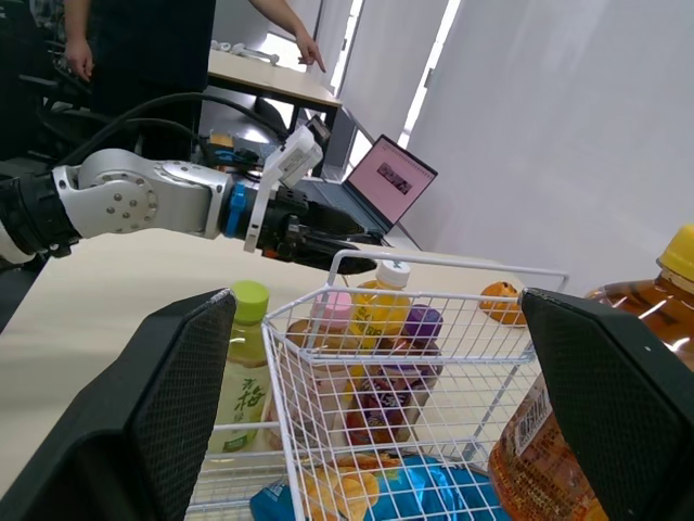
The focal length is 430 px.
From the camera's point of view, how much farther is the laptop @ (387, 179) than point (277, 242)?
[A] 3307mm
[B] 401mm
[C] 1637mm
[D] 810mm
D
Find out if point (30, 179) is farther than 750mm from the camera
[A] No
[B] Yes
A
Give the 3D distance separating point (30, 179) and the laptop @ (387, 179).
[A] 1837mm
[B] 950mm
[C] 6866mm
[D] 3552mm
B
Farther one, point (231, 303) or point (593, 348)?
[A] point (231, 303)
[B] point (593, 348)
A
